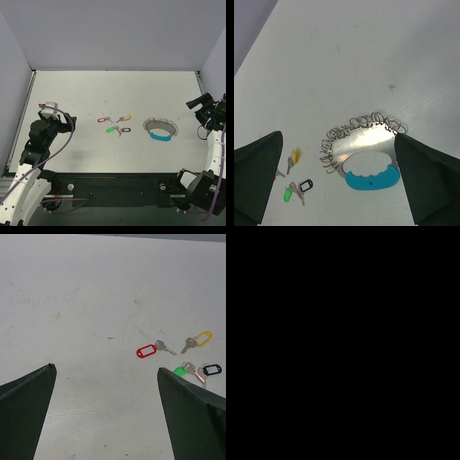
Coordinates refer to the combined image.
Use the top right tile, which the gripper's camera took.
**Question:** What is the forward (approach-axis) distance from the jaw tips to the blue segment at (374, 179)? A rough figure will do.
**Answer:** approximately 43 mm

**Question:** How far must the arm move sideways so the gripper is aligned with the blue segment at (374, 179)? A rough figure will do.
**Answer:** 62 mm to the right

